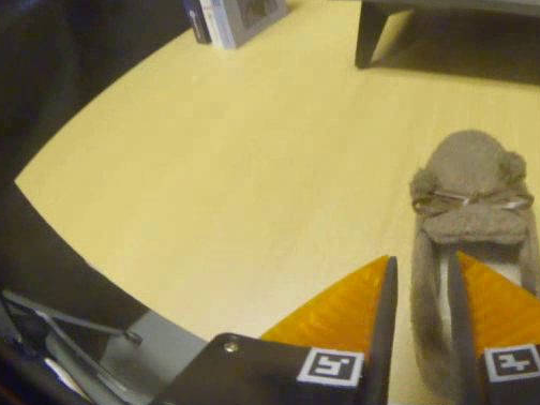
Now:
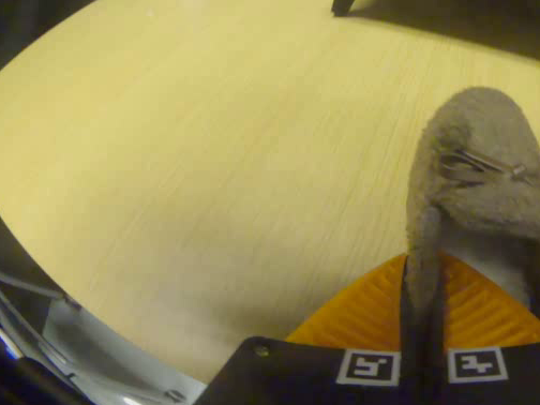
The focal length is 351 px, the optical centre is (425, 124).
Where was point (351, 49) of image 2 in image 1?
[377, 98]
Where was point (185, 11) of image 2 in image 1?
[225, 73]
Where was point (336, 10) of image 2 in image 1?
[359, 62]
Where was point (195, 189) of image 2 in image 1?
[263, 224]
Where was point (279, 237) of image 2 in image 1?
[335, 255]
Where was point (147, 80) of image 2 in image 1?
[204, 138]
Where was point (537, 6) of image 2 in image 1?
[537, 33]
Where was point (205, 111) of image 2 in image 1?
[262, 161]
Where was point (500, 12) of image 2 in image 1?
[503, 44]
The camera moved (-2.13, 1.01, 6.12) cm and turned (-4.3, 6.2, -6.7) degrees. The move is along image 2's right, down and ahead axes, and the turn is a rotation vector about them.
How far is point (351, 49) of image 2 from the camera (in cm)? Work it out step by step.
Match in image 1: (377, 98)
Lens distortion: too large to triangulate
Depth: about 33.5 cm
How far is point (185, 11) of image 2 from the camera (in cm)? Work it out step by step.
Match in image 1: (225, 73)
Lens distortion: too large to triangulate
Depth: about 35.8 cm
